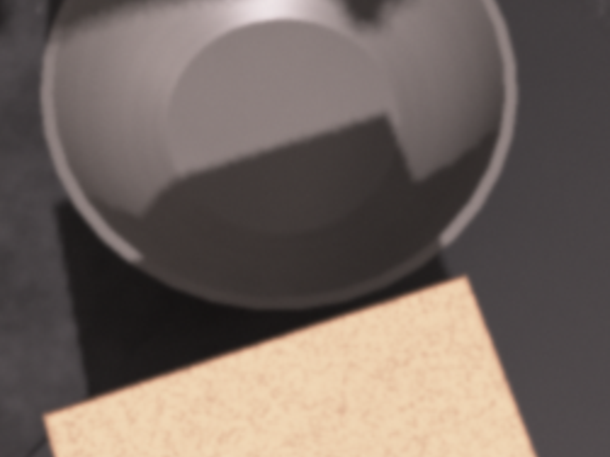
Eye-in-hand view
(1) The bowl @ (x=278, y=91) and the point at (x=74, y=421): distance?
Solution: ~138mm
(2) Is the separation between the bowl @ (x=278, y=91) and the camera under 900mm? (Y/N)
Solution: Y
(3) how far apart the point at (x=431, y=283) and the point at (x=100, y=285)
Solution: ~94mm
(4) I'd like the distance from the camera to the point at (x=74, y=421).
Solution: ~273mm
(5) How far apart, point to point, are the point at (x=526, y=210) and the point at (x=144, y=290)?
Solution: ~112mm
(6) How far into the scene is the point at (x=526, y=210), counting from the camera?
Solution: ~370mm
